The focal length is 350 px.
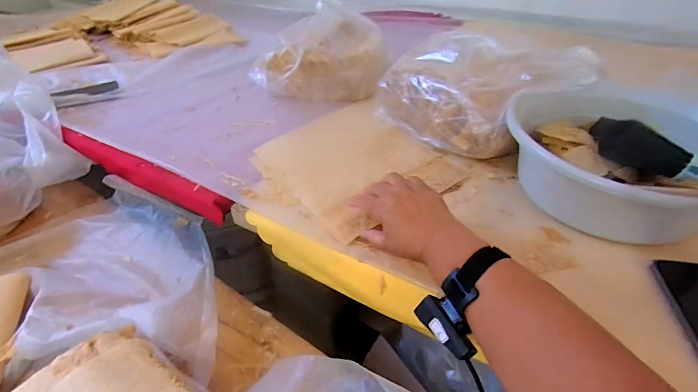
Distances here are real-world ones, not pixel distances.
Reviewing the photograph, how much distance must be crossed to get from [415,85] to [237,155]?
0.36 metres

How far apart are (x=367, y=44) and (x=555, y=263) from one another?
57.2 centimetres

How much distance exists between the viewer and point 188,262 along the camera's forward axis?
0.57 meters

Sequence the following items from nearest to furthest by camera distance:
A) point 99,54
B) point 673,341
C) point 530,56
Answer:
point 673,341
point 530,56
point 99,54

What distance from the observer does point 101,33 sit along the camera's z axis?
1298mm

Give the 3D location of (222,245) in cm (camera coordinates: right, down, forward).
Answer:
(-34.1, 13.4, 95.1)

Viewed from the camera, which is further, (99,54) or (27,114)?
(99,54)

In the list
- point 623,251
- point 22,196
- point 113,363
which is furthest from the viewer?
point 22,196

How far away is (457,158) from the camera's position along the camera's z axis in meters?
0.65

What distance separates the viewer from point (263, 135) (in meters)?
0.73

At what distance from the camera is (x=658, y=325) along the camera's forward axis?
0.38 meters

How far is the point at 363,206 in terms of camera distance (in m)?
0.48

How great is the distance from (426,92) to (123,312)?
23.02 inches

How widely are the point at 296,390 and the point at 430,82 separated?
524mm

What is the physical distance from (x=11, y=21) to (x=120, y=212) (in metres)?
1.39

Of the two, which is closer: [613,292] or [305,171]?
[613,292]

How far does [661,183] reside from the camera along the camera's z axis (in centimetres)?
46.8

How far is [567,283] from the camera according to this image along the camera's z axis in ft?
1.40

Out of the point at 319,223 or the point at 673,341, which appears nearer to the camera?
the point at 673,341

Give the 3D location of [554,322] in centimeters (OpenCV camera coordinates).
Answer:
(16.2, 10.0, 27.9)

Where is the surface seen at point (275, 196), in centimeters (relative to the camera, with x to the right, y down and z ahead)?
(-11.9, 0.1, 57.6)

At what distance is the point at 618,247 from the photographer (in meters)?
0.46

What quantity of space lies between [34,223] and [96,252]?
199mm
